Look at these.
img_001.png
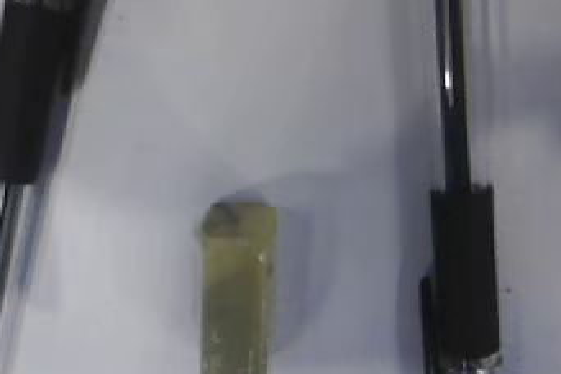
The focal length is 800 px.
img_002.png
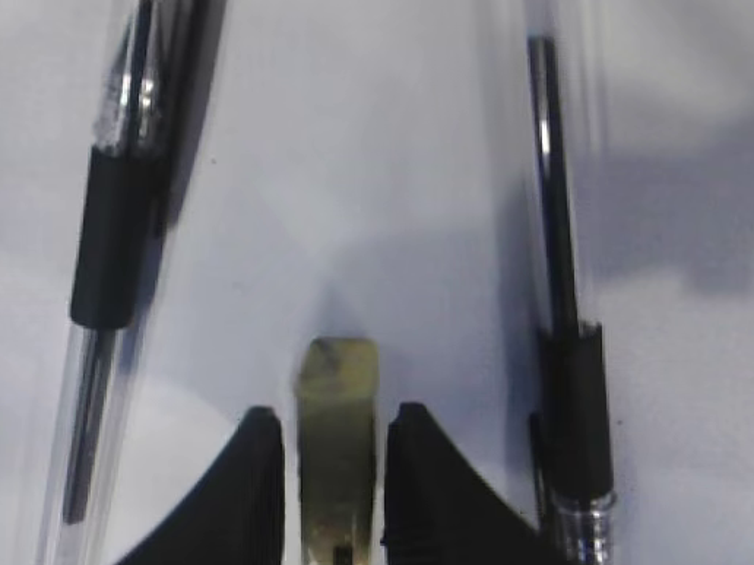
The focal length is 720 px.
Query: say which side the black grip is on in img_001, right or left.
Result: Right
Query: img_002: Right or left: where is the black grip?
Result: Left
